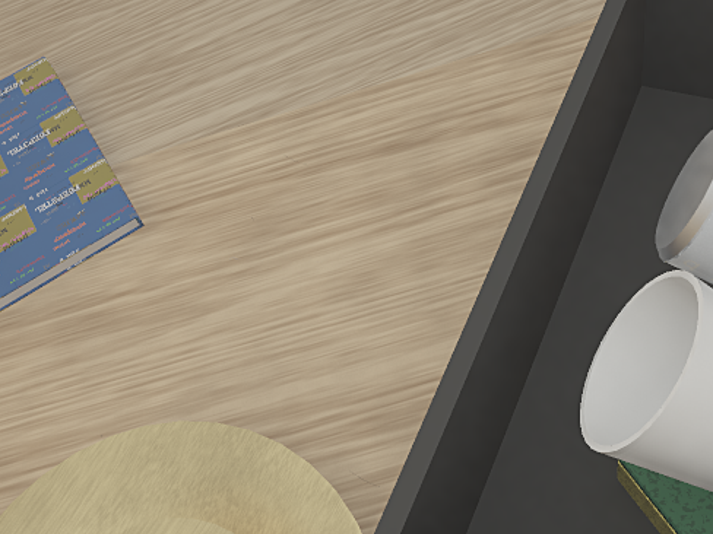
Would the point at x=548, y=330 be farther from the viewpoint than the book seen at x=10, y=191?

No

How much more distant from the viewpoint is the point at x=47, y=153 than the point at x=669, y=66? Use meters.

0.099m

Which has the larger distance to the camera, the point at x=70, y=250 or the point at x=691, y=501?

The point at x=70, y=250

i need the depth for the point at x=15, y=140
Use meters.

0.717m

